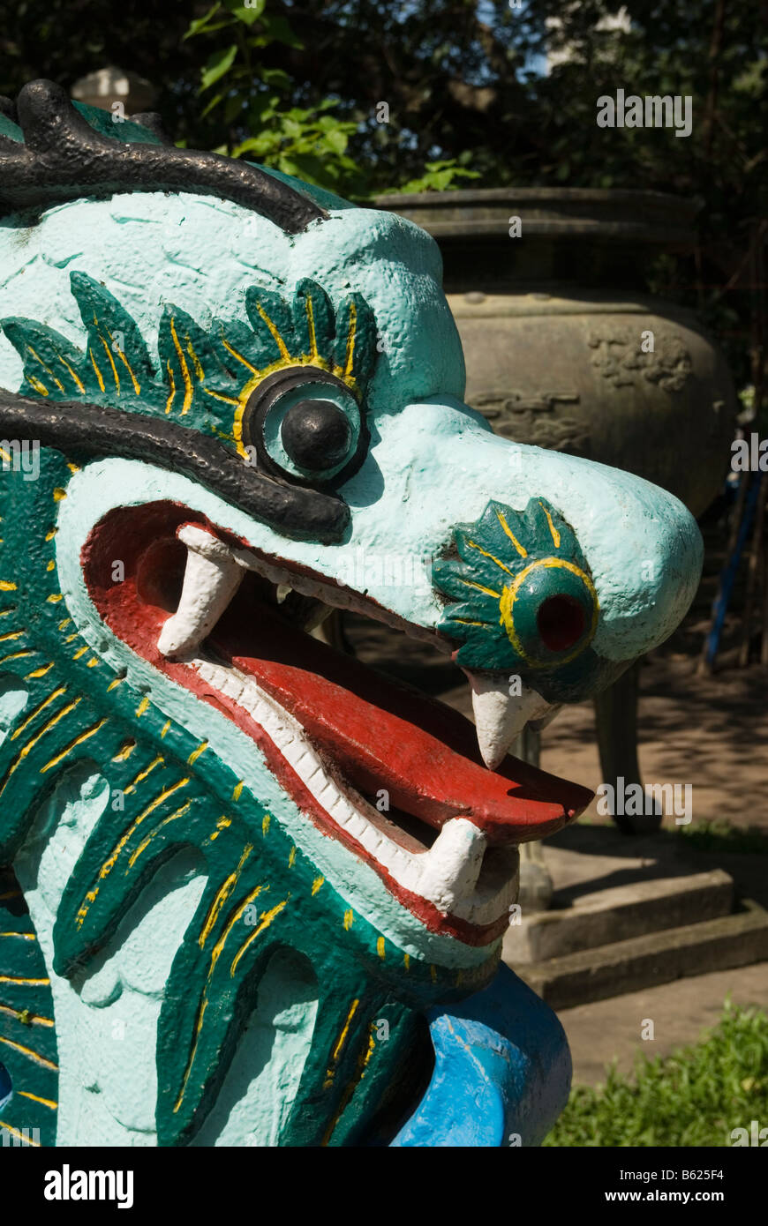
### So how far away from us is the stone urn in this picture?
402cm.

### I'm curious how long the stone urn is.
127cm.

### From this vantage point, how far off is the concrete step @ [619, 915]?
432cm.

